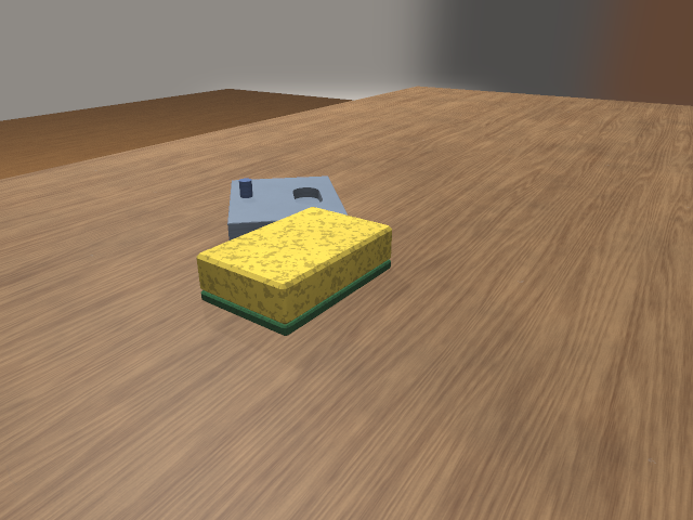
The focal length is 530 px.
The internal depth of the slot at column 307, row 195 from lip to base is 8 millimeters.
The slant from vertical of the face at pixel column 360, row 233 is 90°.
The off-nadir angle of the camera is 65°.
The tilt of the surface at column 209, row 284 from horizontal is 89°.
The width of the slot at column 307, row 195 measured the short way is 22 millimeters.
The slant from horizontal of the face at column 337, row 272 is 90°.
